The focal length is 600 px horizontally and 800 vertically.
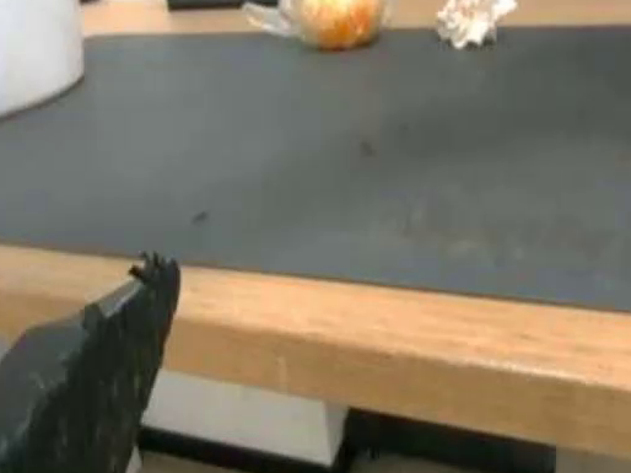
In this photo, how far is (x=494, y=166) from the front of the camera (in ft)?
1.04

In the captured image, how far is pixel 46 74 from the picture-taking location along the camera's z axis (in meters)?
0.52

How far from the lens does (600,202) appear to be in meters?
0.27

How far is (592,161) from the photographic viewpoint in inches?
12.15

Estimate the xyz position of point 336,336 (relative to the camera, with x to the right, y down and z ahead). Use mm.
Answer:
(9, 29, 230)

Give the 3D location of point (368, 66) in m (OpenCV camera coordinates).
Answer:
(0.046, -0.107, 0.505)

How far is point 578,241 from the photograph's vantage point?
251 mm

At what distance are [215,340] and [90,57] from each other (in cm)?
48.1

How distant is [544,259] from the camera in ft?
0.80

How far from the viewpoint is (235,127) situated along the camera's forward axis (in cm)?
42.3

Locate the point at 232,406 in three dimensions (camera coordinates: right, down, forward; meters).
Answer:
(-0.179, 0.279, 1.331)

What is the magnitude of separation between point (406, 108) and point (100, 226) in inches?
7.95

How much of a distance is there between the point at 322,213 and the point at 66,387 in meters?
0.22

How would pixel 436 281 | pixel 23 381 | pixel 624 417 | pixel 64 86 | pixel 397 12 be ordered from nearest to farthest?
pixel 23 381 → pixel 624 417 → pixel 436 281 → pixel 64 86 → pixel 397 12

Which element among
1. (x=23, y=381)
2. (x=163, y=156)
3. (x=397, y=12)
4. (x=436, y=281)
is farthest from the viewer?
(x=397, y=12)

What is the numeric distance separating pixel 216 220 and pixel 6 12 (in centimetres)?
27.1

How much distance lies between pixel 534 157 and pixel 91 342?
10.91 inches

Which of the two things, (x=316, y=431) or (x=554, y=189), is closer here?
(x=554, y=189)

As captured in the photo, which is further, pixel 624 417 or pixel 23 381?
pixel 624 417

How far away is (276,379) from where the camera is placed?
0.800ft

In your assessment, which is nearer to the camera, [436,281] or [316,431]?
[436,281]

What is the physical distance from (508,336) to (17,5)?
1.402ft

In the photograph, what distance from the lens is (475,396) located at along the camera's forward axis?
210 millimetres
